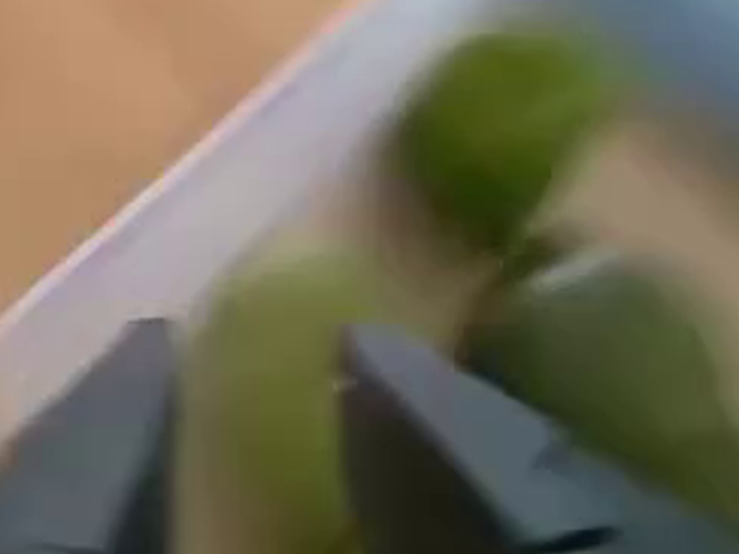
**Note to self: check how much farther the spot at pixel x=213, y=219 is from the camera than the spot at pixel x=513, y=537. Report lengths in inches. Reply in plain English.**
I'd say 5.7 inches.

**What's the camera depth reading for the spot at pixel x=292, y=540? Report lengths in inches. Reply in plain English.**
The spot at pixel x=292, y=540 sits about 7.5 inches away.

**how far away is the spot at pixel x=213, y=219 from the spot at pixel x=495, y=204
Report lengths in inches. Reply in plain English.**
That's roughly 2.4 inches.

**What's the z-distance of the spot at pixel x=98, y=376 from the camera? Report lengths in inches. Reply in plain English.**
Approximately 3.4 inches.

